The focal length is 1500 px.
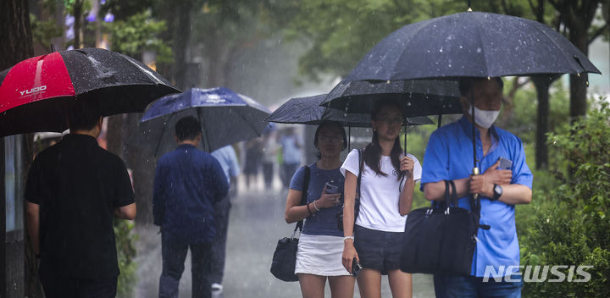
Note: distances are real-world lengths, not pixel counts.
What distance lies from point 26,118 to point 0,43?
3.93 metres

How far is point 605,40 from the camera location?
98.8 ft

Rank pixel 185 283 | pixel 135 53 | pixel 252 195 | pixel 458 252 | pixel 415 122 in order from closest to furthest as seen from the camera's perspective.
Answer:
1. pixel 458 252
2. pixel 415 122
3. pixel 185 283
4. pixel 135 53
5. pixel 252 195

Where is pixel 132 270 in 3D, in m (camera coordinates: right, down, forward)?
(-2.22, 1.56, 19.28)

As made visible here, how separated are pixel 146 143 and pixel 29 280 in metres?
2.48

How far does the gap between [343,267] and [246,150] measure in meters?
42.5

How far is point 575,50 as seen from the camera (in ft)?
27.6

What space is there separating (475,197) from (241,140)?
31.1 feet

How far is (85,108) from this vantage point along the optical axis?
9930mm

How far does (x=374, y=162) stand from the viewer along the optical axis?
10312 mm

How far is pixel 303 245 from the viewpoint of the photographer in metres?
11.3

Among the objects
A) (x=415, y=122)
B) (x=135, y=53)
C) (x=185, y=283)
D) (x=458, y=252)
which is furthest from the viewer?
(x=135, y=53)

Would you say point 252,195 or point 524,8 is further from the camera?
point 252,195

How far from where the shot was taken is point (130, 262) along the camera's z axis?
1970 centimetres

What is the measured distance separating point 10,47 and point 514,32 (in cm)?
748

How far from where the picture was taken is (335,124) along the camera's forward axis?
11664 millimetres

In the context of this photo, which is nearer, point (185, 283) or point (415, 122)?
point (415, 122)

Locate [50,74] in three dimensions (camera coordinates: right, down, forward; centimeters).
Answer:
(-162, -48, 952)

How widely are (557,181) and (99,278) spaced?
13.3m

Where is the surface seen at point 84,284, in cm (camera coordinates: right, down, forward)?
(-136, 84, 928)

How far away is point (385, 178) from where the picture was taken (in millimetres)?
10336

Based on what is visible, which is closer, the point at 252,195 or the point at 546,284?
the point at 546,284

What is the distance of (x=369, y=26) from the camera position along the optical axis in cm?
3850
